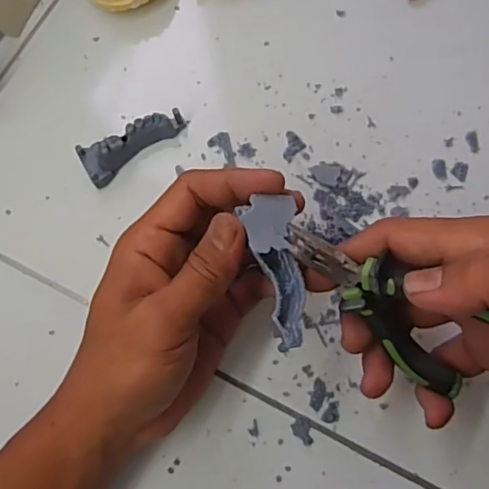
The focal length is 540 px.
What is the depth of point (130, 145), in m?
0.338
